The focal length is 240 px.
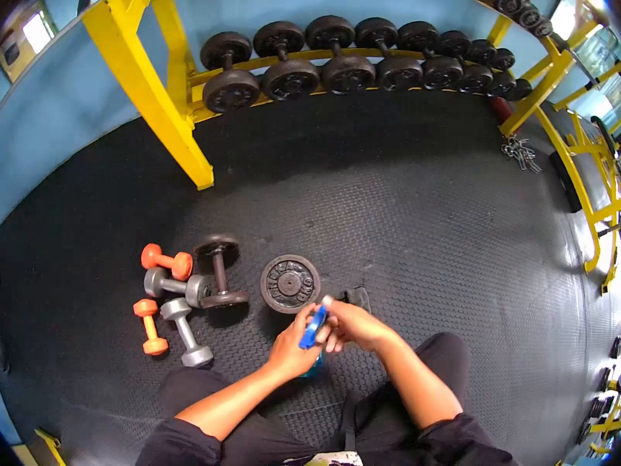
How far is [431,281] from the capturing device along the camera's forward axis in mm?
709

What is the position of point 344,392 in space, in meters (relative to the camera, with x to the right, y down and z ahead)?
(0.103, 0.483, 0.602)

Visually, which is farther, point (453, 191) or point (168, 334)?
point (453, 191)

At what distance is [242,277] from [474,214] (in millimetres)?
882

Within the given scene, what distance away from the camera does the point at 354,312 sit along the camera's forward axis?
37.2cm

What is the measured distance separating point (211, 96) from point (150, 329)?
2.296 ft

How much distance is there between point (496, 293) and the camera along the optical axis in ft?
2.287

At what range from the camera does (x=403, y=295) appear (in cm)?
69.5

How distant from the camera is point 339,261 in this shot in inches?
28.52

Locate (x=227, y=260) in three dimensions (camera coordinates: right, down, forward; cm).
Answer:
(-25.4, 8.5, 70.3)

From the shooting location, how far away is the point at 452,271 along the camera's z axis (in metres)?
0.721

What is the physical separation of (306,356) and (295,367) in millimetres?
30

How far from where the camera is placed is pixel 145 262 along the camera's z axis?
610mm

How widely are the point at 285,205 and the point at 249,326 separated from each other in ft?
1.307

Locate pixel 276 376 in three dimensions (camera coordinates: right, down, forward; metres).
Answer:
(-0.058, 0.247, 0.359)

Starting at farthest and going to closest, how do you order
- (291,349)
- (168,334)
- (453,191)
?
1. (453,191)
2. (168,334)
3. (291,349)

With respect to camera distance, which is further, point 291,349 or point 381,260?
point 381,260

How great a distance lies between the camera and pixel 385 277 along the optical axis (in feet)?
2.347

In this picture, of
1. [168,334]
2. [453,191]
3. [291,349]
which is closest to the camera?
[291,349]

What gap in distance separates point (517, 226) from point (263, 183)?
110.0 centimetres

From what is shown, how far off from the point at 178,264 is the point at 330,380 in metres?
0.567

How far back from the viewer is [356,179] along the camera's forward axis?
799 mm
